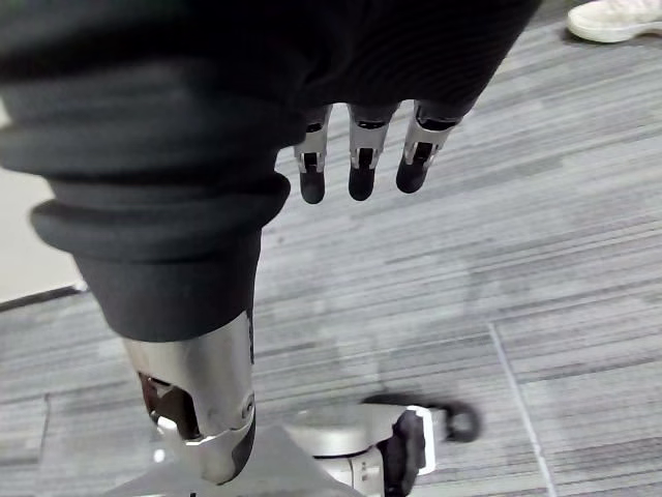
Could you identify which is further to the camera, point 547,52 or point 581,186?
point 547,52

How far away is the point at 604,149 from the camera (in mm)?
634

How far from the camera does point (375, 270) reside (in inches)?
24.99

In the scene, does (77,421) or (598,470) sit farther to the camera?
(77,421)

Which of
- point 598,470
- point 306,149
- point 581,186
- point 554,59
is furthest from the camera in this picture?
point 554,59

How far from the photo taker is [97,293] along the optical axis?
0.227 ft

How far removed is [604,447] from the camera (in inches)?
17.57

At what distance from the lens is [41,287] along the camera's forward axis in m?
0.80

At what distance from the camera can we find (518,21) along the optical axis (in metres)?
0.07

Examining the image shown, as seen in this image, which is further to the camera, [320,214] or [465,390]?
[320,214]

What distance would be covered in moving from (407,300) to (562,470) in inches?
13.05

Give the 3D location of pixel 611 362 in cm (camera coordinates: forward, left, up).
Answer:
(48.5, -45.5, -16.0)

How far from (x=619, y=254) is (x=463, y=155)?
34.2 cm

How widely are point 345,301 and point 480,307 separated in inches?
9.65

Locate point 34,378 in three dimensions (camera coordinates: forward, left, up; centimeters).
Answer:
(70.9, 66.6, -27.1)

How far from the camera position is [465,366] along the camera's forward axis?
0.53 meters

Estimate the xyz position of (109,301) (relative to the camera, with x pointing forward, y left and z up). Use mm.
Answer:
(68, 47, -9)

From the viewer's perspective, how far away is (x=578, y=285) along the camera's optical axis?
21.26 inches

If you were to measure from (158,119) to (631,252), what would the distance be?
2.474 feet

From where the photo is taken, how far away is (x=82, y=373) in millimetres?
689

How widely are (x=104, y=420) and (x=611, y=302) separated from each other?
38.15 inches

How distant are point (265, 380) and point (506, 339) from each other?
1.438 ft

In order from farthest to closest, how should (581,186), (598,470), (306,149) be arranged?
(581,186) > (598,470) > (306,149)
